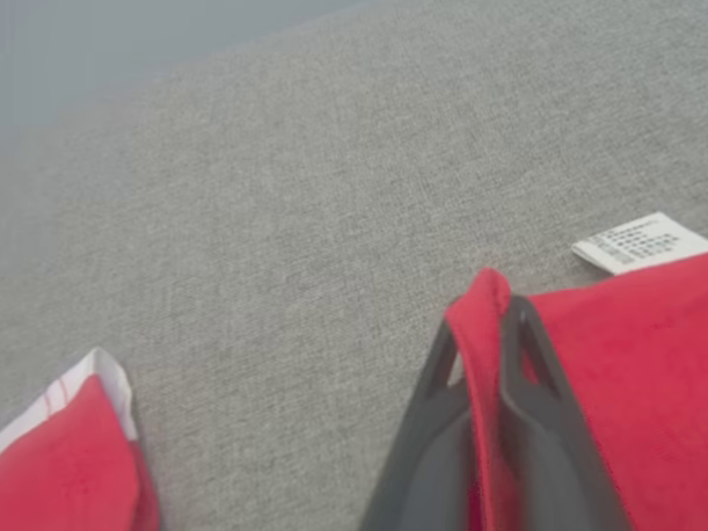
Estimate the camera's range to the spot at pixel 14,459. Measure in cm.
Roughly 15.6 cm.

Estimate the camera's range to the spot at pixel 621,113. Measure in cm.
Roughly 16.2 cm.

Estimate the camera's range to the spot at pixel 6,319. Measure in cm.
Roughly 21.0 cm.

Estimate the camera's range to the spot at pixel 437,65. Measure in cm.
Roughly 21.5 cm.

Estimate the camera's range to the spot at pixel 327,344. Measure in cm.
Roughly 15.1 cm.

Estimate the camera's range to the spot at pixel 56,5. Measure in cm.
Roughly 53.7 cm.

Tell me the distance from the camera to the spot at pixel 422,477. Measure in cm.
Roughly 6.9 cm.

